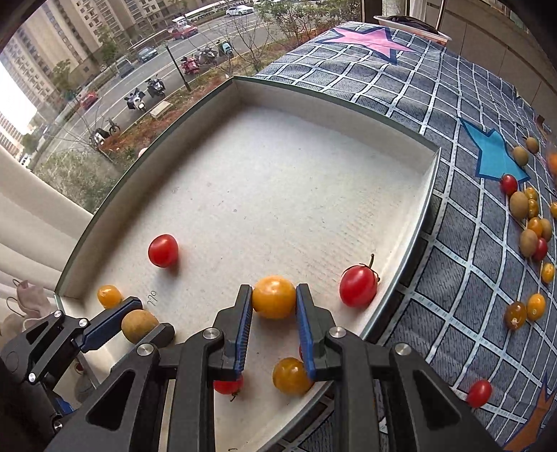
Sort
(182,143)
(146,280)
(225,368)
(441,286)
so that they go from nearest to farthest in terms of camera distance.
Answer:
(225,368) < (441,286) < (146,280) < (182,143)

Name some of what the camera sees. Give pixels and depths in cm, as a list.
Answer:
- grey checked cloth (457, 278): 11.4 cm
- yellow tomato (274, 296): 10.7 cm

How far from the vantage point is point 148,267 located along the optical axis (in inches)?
5.87

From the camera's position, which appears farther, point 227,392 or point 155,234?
point 155,234

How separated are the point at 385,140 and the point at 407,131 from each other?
22mm

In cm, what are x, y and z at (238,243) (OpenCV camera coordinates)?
(-2.7, 1.2, 14.7)

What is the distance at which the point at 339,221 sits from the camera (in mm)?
144

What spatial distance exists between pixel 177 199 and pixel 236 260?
7.9 centimetres

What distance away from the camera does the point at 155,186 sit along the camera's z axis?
0.183 m

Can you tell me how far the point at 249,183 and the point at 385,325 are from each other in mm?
139

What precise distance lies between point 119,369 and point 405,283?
157 mm

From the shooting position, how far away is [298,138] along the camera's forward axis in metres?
0.180

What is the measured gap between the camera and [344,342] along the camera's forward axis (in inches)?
2.81

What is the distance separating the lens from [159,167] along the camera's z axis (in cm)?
17.9

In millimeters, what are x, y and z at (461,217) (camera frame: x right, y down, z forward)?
(147, -9, 132)

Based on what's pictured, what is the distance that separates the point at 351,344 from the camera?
0.070 m

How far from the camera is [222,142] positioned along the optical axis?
0.193 metres

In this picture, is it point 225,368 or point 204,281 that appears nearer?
point 225,368
